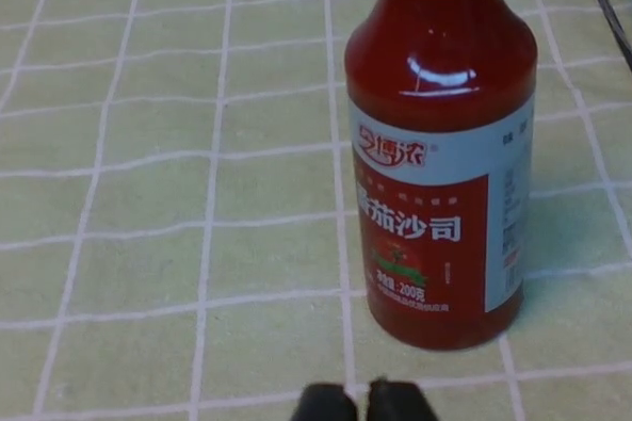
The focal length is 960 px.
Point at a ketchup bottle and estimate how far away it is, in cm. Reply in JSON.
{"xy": [441, 53], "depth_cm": 23.2}
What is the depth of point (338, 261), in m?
0.33
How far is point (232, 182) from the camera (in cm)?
36.4
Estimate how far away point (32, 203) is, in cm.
36.7
